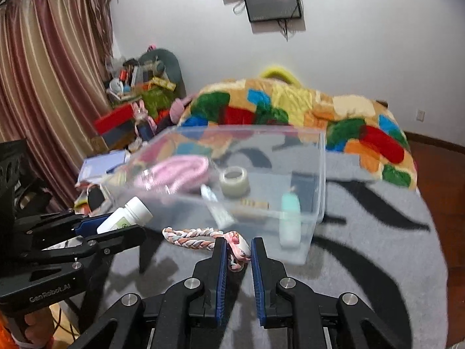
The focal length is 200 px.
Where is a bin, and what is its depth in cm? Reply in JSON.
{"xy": [322, 160], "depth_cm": 19.3}
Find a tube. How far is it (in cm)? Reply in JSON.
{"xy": [219, 208], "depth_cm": 16.9}
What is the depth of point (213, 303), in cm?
7.1
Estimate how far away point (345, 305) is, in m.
0.06
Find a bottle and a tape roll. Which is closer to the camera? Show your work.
Bottle: pixel (125, 214), depth ≈ 15.8 cm
Tape roll: pixel (235, 181), depth ≈ 26.2 cm
Comparison: 15.8 < 26.2
Answer: bottle
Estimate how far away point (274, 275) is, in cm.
8.6
